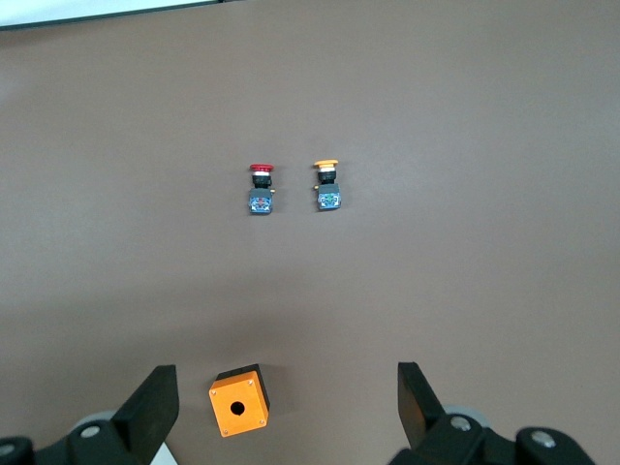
(1) From where this photo was taken, how far away is the orange box @ (x=236, y=398)? Give it in cm. Return JSON.
Solution: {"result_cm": 56.9}
(2) Using depth, how far is the orange box @ (x=236, y=398) from pixel (x=107, y=263)? Give it in cm. Return JSON.
Solution: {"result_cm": 30.7}
(3) Is pixel (x=155, y=418) in excess of 30 centimetres from the lens? Return JSON.
Solution: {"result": false}
(4) Q: distance between pixel (x=395, y=164) and pixel (x=403, y=48)? Give it in cm. Return JSON.
Solution: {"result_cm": 18.8}
(5) what is distance of pixel (x=395, y=164) to the camera
Give it in cm. Return JSON.
Solution: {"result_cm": 61.7}
(6) what depth is pixel (x=596, y=307) at
Give it in cm. Return JSON.
Solution: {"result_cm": 63.0}
(7) Give the depth of pixel (x=378, y=231) relative to the camera. Give it in cm. Return JSON.
Solution: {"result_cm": 62.2}
(8) At what distance from the camera does pixel (x=479, y=55) appear? Give it in cm. Return JSON.
Solution: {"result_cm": 61.0}
